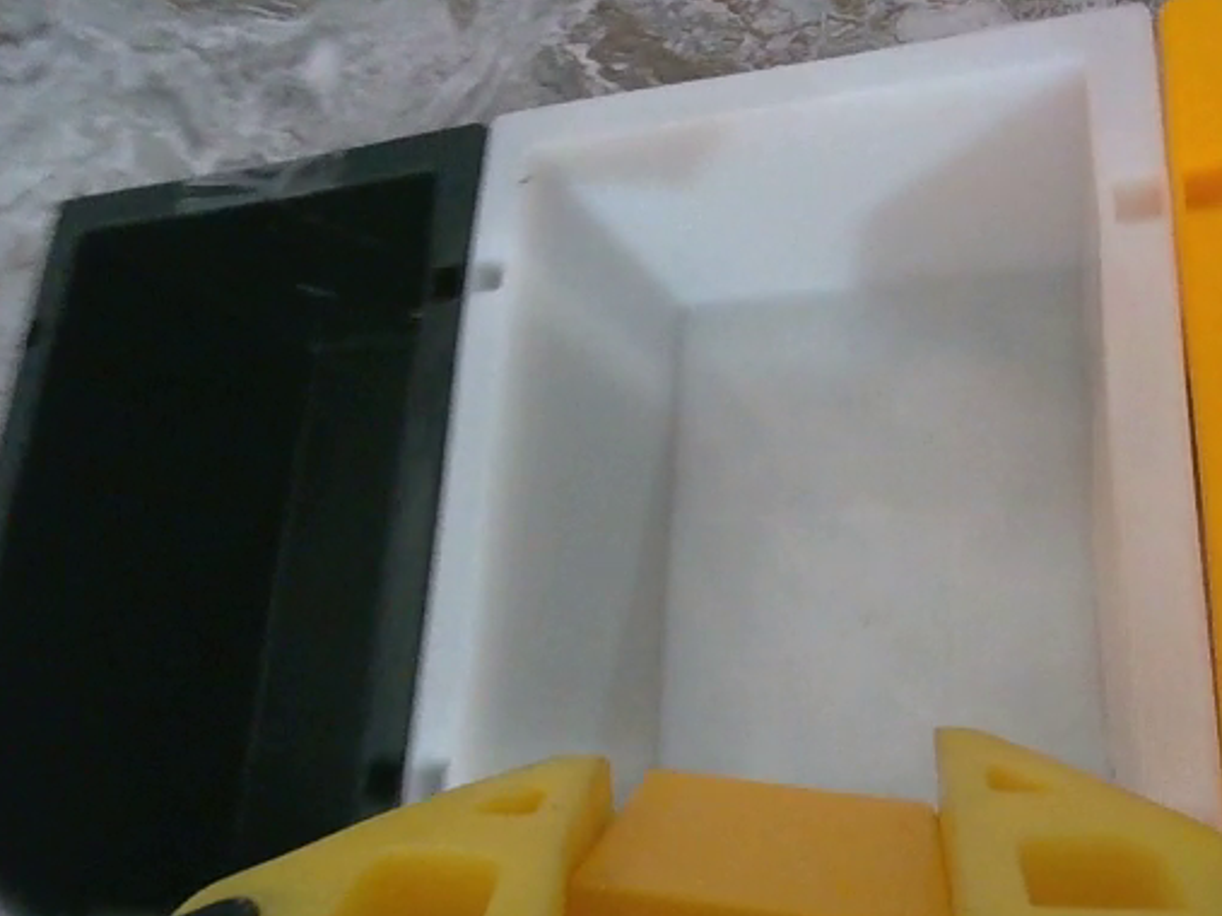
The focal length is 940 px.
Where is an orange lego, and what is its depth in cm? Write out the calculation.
Pixel: (726, 895)
Edge pixels: (570, 893), (948, 893)
Size in the image = 948 − 570 = 378 px
True size ≈ 2.6 cm
Depth = focal length × true size ÷ size in the image = 940 × 2.6 ÷ 378 = 6.5 cm
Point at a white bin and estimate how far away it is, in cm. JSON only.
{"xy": [823, 478], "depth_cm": 22.4}
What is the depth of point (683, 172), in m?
0.184
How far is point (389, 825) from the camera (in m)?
0.074
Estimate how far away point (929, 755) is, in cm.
20.0
